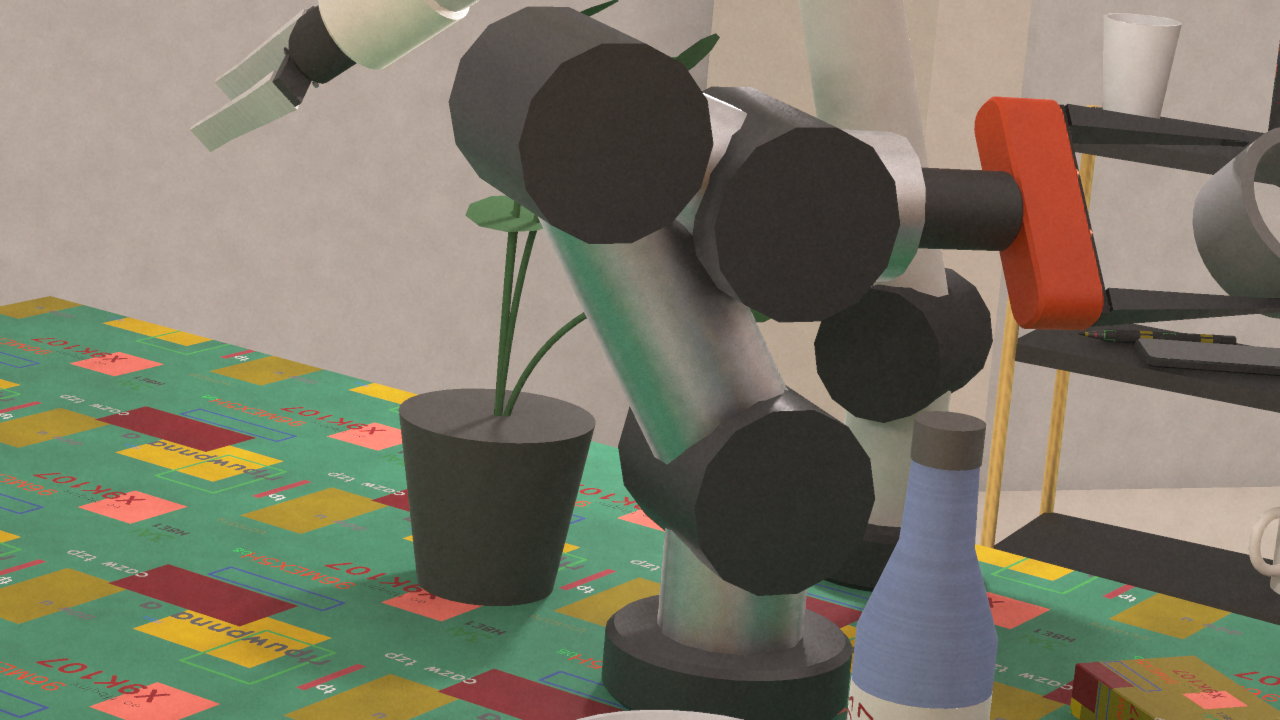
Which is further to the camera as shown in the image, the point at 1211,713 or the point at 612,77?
the point at 1211,713

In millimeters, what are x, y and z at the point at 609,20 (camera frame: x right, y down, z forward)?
(-44, -492, 4619)

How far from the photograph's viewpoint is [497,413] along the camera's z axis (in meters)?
1.769

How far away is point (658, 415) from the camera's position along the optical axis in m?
1.578

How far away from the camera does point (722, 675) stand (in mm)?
1587

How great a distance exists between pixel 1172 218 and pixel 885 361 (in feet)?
10.697

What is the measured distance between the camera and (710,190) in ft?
4.999

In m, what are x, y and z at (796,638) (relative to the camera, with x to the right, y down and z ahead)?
(0.080, 0.142, 1.631)

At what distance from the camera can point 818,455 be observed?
1.578m

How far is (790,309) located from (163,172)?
304.1 centimetres

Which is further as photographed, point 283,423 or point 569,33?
point 283,423

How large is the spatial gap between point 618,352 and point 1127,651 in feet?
1.263

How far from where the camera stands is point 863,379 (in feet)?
5.962

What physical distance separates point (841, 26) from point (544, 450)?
11.68 inches

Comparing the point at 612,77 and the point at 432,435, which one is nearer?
the point at 612,77

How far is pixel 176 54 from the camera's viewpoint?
4439mm

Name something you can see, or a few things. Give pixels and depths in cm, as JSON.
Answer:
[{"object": "bottle", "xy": [931, 591], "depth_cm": 132.4}]

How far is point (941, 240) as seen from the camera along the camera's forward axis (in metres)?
1.605
